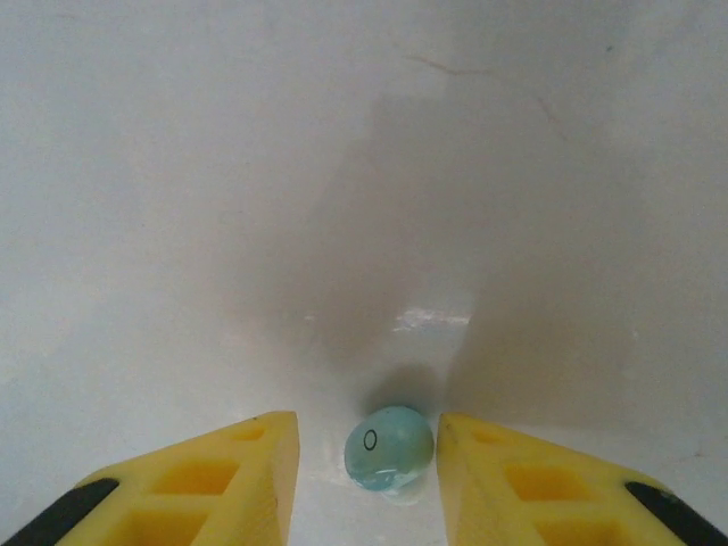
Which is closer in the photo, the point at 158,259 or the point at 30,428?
the point at 158,259

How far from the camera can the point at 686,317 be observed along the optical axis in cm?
7.2

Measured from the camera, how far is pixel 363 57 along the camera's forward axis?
0.210 ft

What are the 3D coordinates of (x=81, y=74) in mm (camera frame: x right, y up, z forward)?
(-49, 34, 77)

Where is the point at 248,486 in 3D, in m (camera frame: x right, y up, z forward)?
(-0.016, -0.030, 0.062)

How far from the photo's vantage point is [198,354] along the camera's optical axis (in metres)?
0.108

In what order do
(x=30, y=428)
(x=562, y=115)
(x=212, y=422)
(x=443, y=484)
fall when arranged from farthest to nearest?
(x=30, y=428), (x=212, y=422), (x=443, y=484), (x=562, y=115)

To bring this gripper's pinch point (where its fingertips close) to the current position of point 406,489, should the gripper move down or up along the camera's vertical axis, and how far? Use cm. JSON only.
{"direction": "down", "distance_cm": 2.1}

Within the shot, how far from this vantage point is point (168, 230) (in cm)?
9.0

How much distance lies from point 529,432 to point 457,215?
2.04 inches

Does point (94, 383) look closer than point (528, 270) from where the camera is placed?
No

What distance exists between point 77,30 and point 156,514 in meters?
0.076

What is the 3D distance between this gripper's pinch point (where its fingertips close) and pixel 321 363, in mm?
18

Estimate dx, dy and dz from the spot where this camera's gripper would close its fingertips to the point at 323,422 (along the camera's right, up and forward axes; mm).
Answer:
(-11, -3, 15)

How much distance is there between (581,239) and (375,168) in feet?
0.112

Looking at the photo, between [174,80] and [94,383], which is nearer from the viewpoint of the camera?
[174,80]

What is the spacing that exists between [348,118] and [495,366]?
0.176ft

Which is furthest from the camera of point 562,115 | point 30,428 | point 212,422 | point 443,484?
point 30,428

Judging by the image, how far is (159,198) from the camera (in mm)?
87

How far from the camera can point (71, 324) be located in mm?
116

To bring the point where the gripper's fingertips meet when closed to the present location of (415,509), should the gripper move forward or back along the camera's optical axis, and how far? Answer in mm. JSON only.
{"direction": "forward", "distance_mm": 25}

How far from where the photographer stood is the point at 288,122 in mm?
72

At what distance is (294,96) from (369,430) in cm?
6.7

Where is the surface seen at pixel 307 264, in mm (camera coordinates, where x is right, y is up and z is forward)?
(-10, 2, 86)

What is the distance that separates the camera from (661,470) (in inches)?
3.54

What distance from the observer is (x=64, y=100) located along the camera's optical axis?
0.080 m

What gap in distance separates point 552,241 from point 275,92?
1.96 inches
